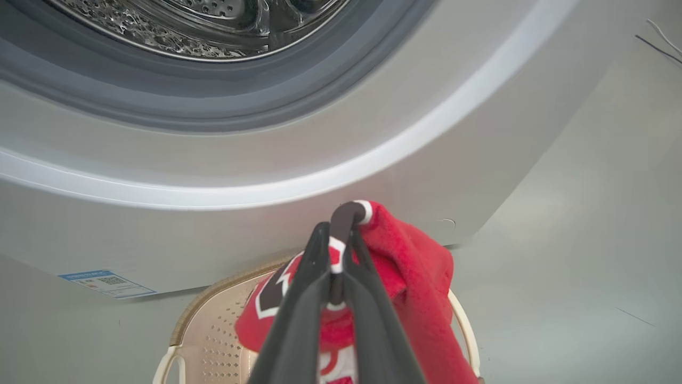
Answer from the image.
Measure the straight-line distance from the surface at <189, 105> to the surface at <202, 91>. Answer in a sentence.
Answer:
The surface at <189, 105> and the surface at <202, 91> are 16 mm apart.
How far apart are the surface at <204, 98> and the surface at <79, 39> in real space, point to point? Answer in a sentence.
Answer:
A straight line from the surface at <204, 98> to the surface at <79, 39> would be 70 mm long.
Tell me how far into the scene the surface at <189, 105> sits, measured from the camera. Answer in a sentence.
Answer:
Measured from the camera, the surface at <189, 105> is 181 mm away.
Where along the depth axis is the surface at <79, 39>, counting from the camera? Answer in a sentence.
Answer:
Looking through the camera, the surface at <79, 39> is about 138 mm away.
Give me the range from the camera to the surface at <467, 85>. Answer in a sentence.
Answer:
From the lens, the surface at <467, 85> is about 180 mm away.
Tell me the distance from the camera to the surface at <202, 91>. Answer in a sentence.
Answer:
The distance between the lens and the surface at <202, 91> is 174 mm.
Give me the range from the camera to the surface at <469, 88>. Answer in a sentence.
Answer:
The surface at <469, 88> is at a depth of 181 mm.
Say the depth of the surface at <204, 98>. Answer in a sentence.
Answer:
The depth of the surface at <204, 98> is 179 mm.
